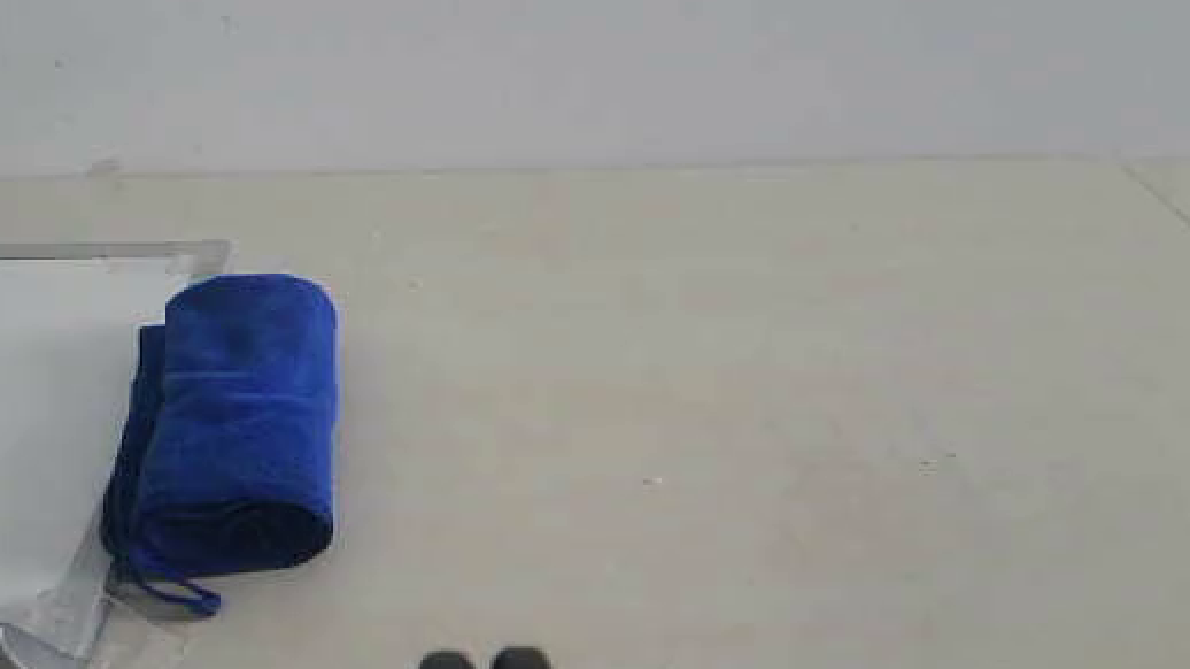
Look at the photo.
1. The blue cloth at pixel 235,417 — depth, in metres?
Approximately 0.402 metres.
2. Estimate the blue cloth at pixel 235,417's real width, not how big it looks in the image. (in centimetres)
Approximately 7.9 centimetres.
